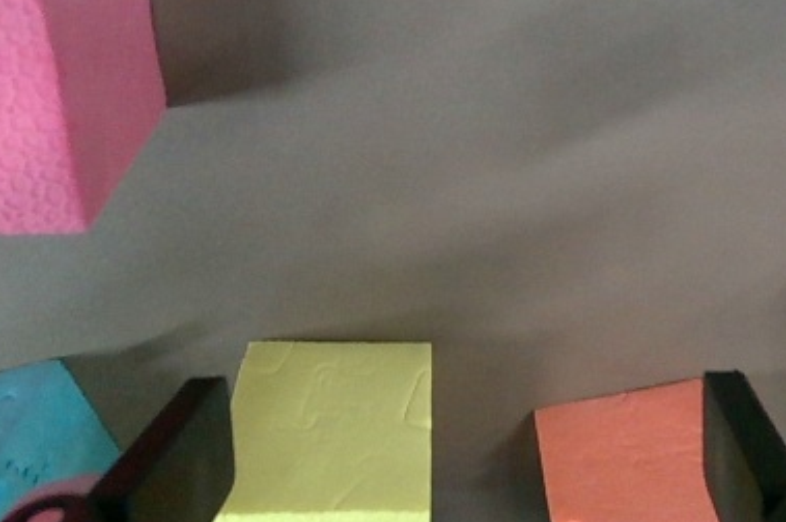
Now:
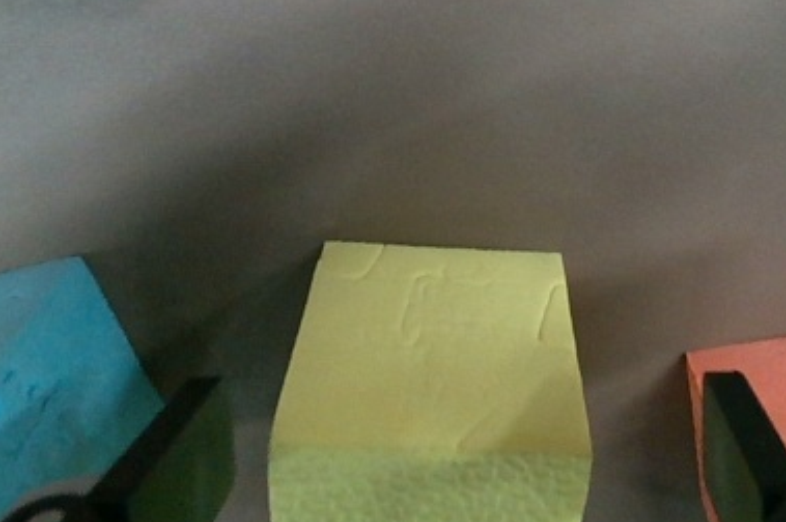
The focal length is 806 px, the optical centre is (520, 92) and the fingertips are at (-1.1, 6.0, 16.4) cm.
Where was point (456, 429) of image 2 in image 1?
[336, 494]
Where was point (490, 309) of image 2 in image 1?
[371, 395]
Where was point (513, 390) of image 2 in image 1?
[380, 461]
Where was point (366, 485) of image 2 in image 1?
out of view
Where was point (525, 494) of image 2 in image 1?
out of view
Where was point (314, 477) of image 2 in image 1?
out of view
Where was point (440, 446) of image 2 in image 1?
[324, 507]
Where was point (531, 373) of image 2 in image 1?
[395, 447]
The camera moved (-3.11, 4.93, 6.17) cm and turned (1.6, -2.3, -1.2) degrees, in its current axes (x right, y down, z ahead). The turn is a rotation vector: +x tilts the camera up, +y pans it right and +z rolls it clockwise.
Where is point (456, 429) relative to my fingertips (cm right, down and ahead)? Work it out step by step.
Same point in image 1: (336, 494)
Lens distortion: small
With the camera's turn undone = (336, 494) rotated by (-1.6, 2.3, 1.2) degrees = (359, 515)
Shift in x = 359 - 456 = -97 px
Pixels from centre = 359 - 520 = -161 px
Depth = (focal length × move right - pixels from centre × move ahead) / shift = (806 × (-3.11) - (-161) × 6.17) / (-97) = (-2506.66 - (-993.37)) / (-97) = -1513.29 / (-97) = 15.6 cm
Right of the camera = (x - centre x) × depth / focal length = (456 - 520) × 15.6 / 806 = -1.2 cm
Down from the camera = (y - centre y) × depth / focal length = (429 - 92) × 15.6 / 806 = 6.5 cm
From the fingertips = (right, down, depth) - fingertips = (-1.2, 6.5, 15.6) - (-1.1, 6.0, 16.4) = (-0.1, 0.5, -0.8) cm
Would the fingertips close on that exact spot? yes
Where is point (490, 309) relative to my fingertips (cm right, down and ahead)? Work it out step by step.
Same point in image 1: (371, 395)
Lens distortion: small
With the camera's turn undone = (371, 395) rotated by (-1.6, 2.3, 1.2) degrees = (396, 416)
Shift in y = 416 - 309 = 107 px
Pixels from centre = 416 - 92 = 324 px
Depth = (focal length × move down - pixels from centre × move ahead) / shift = (806 × 4.93 - 324 × 6.17) / 107 = (3973.58 - 1999.08) / 107 = 1974.5 / 107 = 18.5 cm
Right of the camera = (x - centre x) × depth / focal length = (490 - 520) × 18.5 / 806 = -0.7 cm
Down from the camera = (y - centre y) × depth / focal length = (309 - 92) × 18.5 / 806 = 5.0 cm
From the fingertips = (right, down, depth) - fingertips = (-0.7, 5.0, 18.5) - (-1.1, 6.0, 16.4) = (0.4, -1.0, 2.1) cm
Would the fingertips close on that exact spot? no
